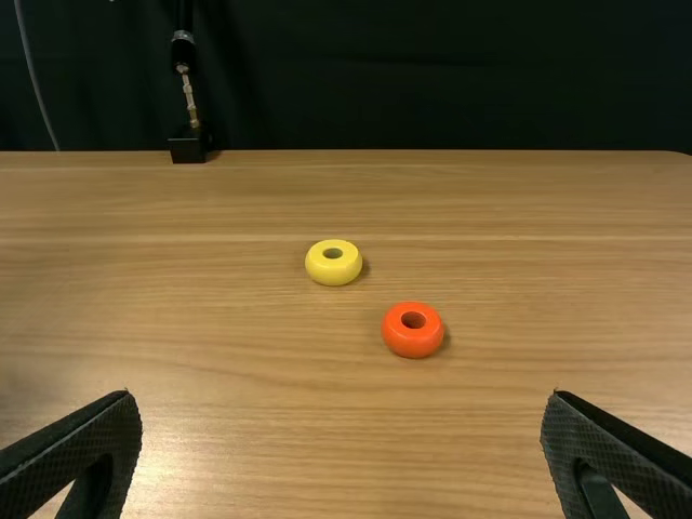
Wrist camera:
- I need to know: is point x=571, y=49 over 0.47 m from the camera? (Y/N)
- Y.
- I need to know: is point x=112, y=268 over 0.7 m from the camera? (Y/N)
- N.
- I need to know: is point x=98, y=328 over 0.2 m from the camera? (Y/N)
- Y.
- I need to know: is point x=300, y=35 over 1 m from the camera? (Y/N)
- N.
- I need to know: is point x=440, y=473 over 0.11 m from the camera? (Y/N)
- Y.
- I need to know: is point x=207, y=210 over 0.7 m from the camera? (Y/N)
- N.
